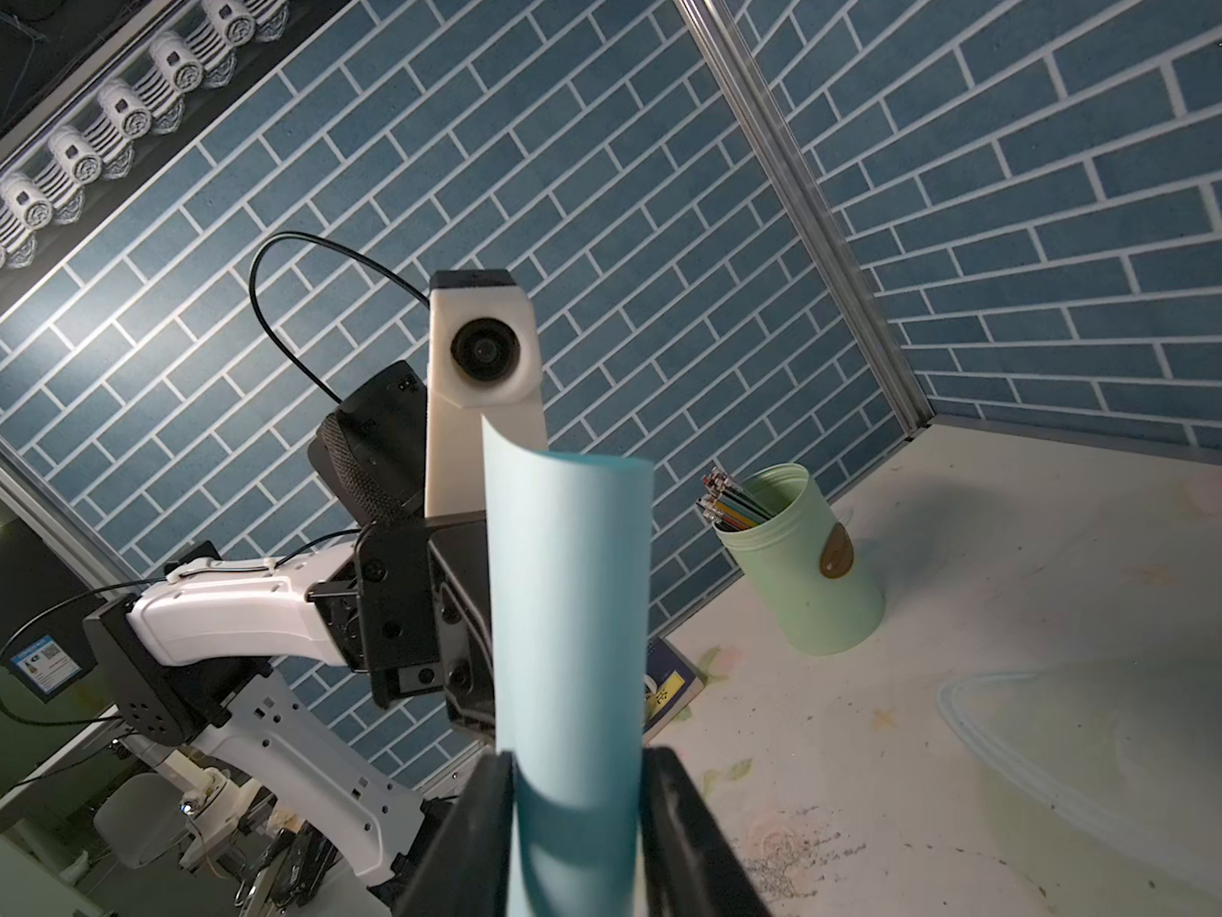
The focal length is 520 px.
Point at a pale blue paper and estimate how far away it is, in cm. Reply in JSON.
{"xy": [568, 857], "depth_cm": 8.3}
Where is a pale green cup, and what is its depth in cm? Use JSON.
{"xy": [823, 603], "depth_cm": 49.7}
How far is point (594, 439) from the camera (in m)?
0.728
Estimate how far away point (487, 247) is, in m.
0.660
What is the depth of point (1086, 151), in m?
0.399
